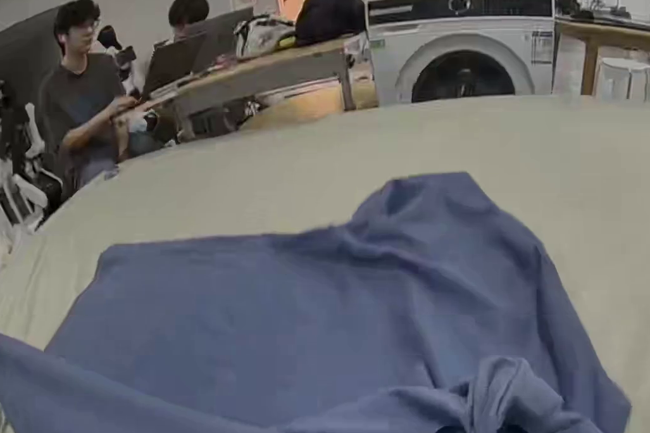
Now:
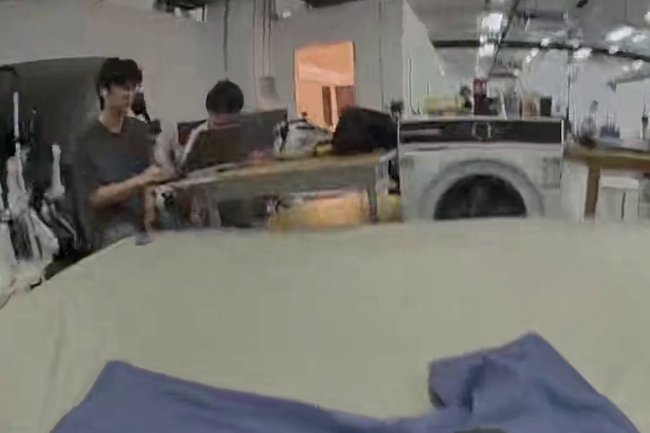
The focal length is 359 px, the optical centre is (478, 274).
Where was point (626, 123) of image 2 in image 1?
[638, 6]
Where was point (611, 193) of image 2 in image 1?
[613, 73]
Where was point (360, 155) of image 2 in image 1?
[325, 42]
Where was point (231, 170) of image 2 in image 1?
[192, 81]
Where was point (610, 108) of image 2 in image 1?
out of view
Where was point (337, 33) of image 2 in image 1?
out of view
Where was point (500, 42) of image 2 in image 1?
out of view
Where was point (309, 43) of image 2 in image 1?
out of view
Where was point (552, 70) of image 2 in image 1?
out of view
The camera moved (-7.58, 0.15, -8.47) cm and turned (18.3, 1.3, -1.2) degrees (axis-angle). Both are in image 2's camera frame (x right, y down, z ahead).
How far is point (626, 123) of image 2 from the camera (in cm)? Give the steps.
Match in image 1: (638, 6)
Lens distortion: too large to triangulate
Depth by eye ≈ 686.6 cm
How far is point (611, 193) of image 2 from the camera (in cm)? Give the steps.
Match in image 1: (613, 73)
Lens distortion: too large to triangulate
Depth by eye ≈ 233.2 cm
